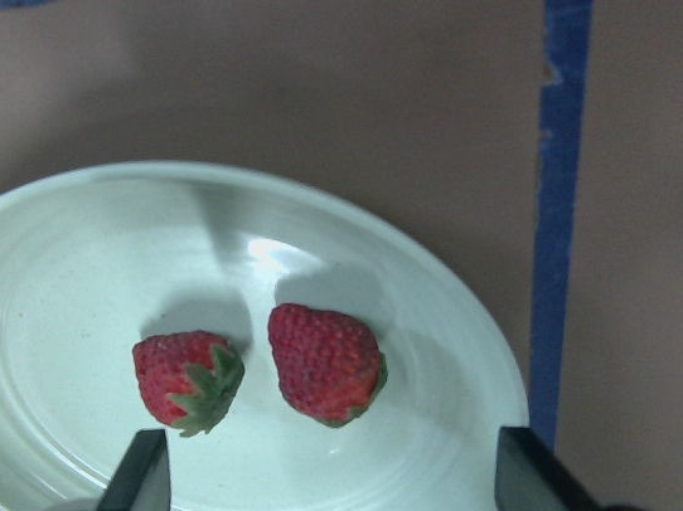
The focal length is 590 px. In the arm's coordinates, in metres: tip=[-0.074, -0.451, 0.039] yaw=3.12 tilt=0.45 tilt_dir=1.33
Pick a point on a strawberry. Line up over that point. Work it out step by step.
Strawberry: pixel (192, 370)
Where the gripper would land: (333, 418)
Error right in the image ~ -0.040 m
Error up in the image ~ 0.010 m
Image right, in the arm's axes = (cos(yaw), sin(yaw)) = (cos(3.12), sin(3.12)) = (-1.000, 0.022)
Image up, in the arm's axes = (-sin(yaw), cos(yaw)) = (-0.022, -1.000)
Move = error right * image right + error up * image up = -0.040 * (-1.000, 0.022) + 0.010 * (-0.022, -1.000) = (0.040, -0.011) m
Target = tip + move = (-0.074, -0.451) + (0.040, -0.011) = (-0.034, -0.462) m
Length of the move = sqrt(0.040**2 + (-0.011)**2) = 0.041 m
Lined up before the move (within 0.02 m)? 0.041 >= 0.02, so no
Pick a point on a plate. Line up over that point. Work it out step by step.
Plate: pixel (32, 301)
Where the gripper would land: (333, 418)
Error right in the image ~ -0.093 m
Error up in the image ~ 0.020 m
Image right, in the arm's axes = (cos(yaw), sin(yaw)) = (cos(3.12), sin(3.12)) = (-1.000, 0.022)
Image up, in the arm's axes = (-sin(yaw), cos(yaw)) = (-0.022, -1.000)
Move = error right * image right + error up * image up = -0.093 * (-1.000, 0.022) + 0.020 * (-0.022, -1.000) = (0.093, -0.022) m
Target = tip + move = (-0.074, -0.451) + (0.093, -0.022) = (0.019, -0.473) m
Length of the move = sqrt(0.093**2 + (-0.022)**2) = 0.096 m
Lined up before the move (within 0.02 m)? 0.096 >= 0.02, so no
